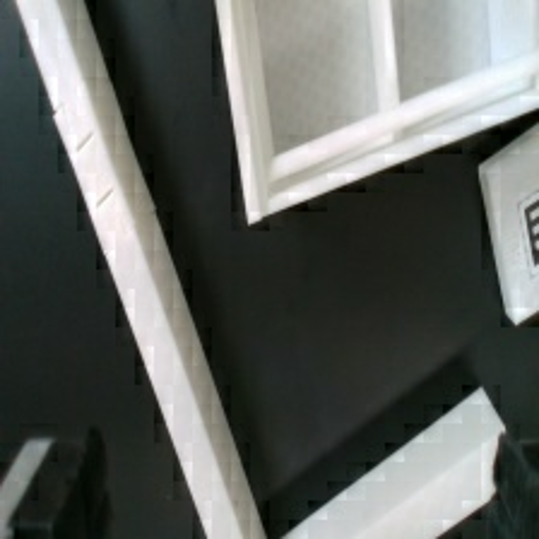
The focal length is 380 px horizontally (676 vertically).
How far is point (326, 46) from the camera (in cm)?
21.7
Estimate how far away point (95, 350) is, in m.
0.26
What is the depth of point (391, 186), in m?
0.23
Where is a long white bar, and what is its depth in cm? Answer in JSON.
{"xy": [61, 32], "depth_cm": 20.0}
